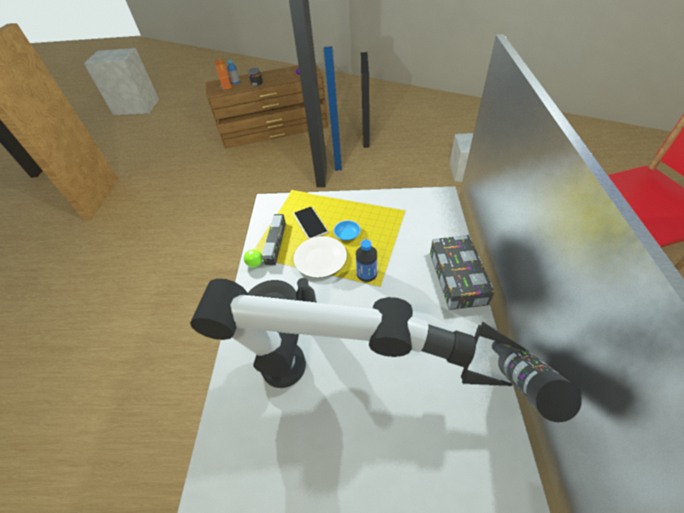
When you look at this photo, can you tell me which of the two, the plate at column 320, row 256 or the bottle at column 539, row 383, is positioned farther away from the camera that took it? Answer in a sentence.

The plate lies farther out.

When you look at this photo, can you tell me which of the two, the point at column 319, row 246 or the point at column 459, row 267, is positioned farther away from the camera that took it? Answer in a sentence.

The point at column 319, row 246 lies farther out.

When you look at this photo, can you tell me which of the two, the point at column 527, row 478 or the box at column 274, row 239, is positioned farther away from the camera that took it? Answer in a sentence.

The box at column 274, row 239 lies farther out.

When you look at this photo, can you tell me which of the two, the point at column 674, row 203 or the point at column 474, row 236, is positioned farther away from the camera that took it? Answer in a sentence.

The point at column 674, row 203 lies farther out.

